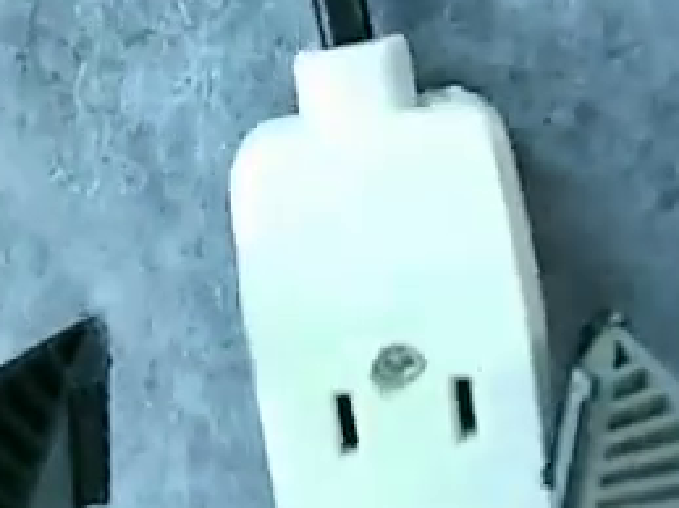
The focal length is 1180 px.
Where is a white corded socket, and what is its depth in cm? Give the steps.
Location: (378, 218)
Opposite edges: (247, 337), (541, 295)
Apparent size = √((541 - 247)² + (337 - 295)²) = 297 px
Physical size ≈ 3.0 cm
Distance = focal length × physical size / apparent size = 1180 × 3.0 / 297 = 11.9 cm
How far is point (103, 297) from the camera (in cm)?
14.8
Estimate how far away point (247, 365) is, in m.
0.146
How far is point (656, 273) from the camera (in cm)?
13.3
